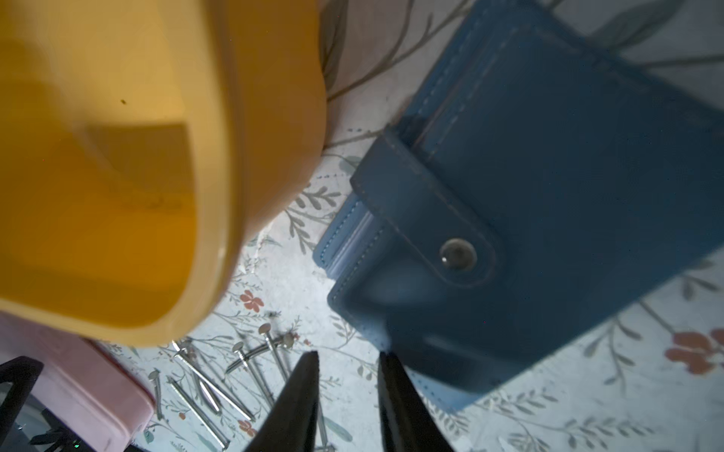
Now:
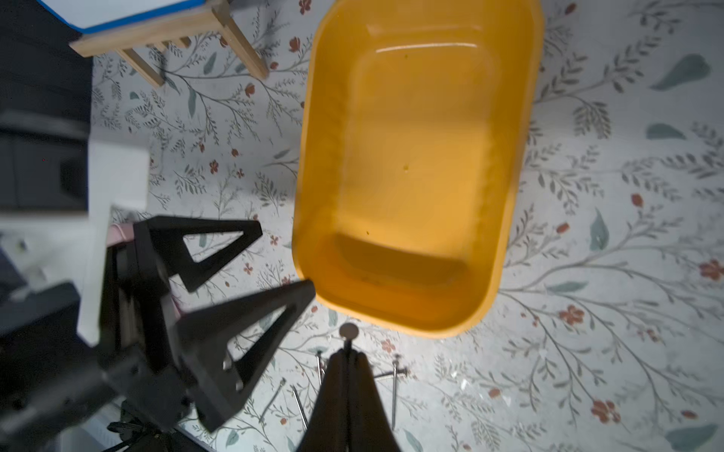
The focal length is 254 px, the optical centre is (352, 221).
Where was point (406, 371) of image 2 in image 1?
[291, 335]
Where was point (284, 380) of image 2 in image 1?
[158, 371]
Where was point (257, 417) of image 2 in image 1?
[157, 414]
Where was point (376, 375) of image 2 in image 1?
[253, 350]
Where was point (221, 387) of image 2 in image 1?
moved
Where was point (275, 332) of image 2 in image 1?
moved
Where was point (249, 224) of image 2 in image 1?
moved
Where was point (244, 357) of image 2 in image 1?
moved
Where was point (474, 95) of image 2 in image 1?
out of view
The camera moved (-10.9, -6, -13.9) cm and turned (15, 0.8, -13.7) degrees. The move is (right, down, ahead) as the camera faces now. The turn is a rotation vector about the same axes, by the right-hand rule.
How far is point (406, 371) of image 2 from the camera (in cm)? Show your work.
Same point in image 1: (291, 335)
Lens distortion: small, but non-square pixels can throw off triangulation
Depth by eye ≈ 26.2 cm
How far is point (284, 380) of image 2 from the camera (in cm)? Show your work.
Same point in image 1: (158, 371)
Lens distortion: small, but non-square pixels can throw off triangulation
Depth by eye ≈ 31.5 cm
